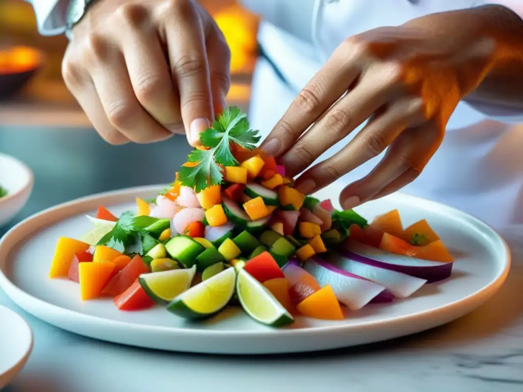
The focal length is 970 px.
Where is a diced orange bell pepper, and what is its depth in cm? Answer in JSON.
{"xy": [65, 256], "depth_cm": 60.1}
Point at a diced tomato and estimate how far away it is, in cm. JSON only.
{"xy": [125, 277], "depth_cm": 56.7}
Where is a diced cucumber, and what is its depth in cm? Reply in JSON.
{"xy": [184, 249], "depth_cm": 57.7}
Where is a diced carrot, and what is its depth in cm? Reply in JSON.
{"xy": [322, 305], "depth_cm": 53.6}
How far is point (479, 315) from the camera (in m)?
0.566
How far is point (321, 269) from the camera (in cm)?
58.0
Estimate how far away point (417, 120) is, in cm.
60.0
